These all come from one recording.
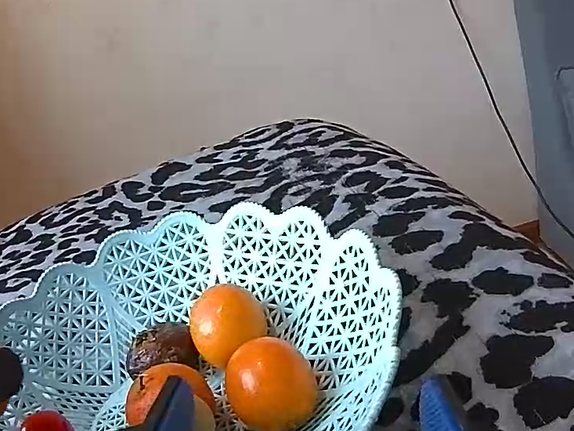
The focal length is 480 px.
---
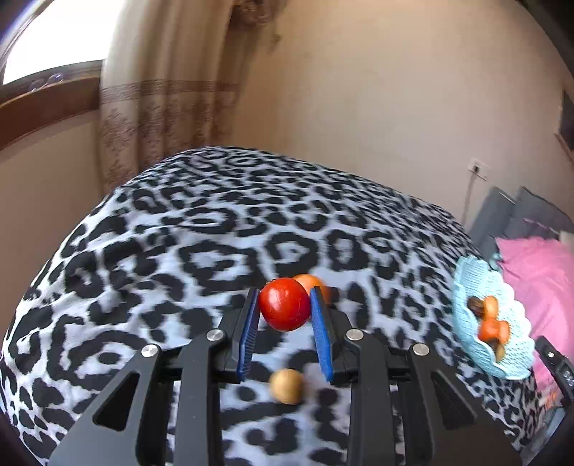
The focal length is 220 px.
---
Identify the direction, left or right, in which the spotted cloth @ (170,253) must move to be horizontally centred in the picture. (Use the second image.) Right
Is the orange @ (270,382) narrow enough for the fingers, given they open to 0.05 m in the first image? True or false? True
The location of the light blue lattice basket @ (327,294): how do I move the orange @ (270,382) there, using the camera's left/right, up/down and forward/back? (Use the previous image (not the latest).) Right 0.024 m, up 0.032 m and forward 0.045 m
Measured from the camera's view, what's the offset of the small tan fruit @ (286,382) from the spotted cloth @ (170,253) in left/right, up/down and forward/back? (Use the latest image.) Right 0.123 m, down 0.084 m and back 0.084 m
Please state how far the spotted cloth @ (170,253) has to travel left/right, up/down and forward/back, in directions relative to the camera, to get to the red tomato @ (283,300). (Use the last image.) Right 0.122 m, down 0.015 m and back 0.103 m
